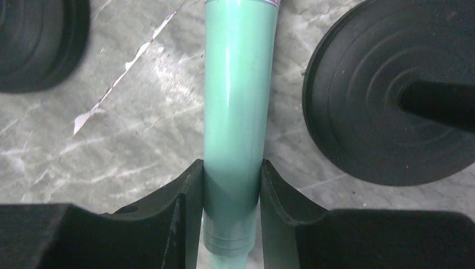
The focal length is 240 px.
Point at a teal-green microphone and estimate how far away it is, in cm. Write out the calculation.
Pixel: (236, 84)
Edges: (203, 134), (264, 134)
Size in the image = 264 - 203 = 61 px
Physical size ≈ 3.1 cm
Depth = focal length · physical size / size in the image = 240 · 3.1 / 61 = 12.2 cm
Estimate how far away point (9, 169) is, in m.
0.187
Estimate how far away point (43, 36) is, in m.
0.139
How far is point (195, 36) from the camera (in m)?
0.145
